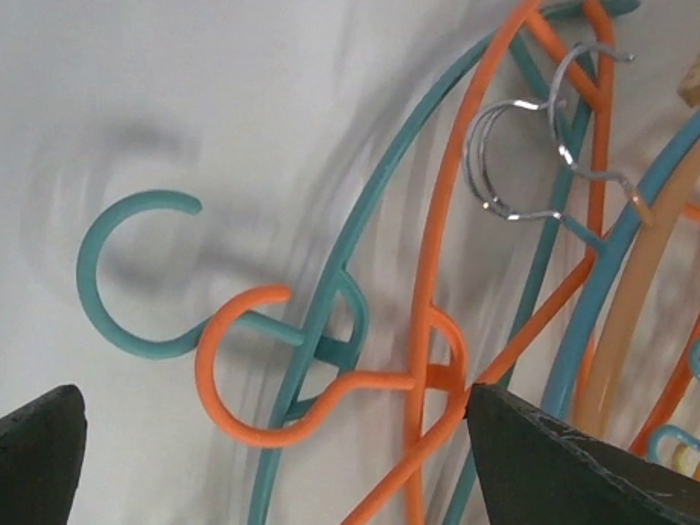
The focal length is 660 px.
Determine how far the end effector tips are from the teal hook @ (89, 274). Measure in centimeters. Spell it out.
Ten centimetres

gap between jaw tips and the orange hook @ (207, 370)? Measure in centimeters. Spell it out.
Nine centimetres

